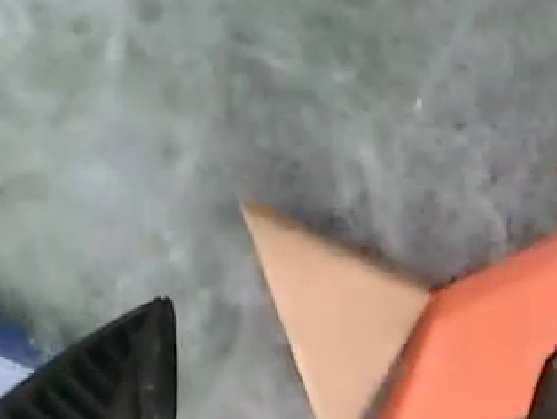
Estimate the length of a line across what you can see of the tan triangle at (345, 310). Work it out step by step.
Actual size ≈ 2.5 cm
Endpoints: (286, 332), (420, 284)
Size in the image = √((420 - 286)² + (332 - 284)²) = 142 px
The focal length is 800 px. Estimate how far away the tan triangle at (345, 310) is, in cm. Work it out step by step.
Depth = focal length · actual size / size in the image = 800 · 2.5 / 142 = 14.1 cm
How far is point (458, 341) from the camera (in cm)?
14.0
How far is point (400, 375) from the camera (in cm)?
14.6
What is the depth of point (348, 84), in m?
0.13
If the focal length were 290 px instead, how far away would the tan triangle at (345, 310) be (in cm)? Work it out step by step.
Depth = focal length · actual size / size in the image = 290 · 2.5 / 142 = 5.1 cm
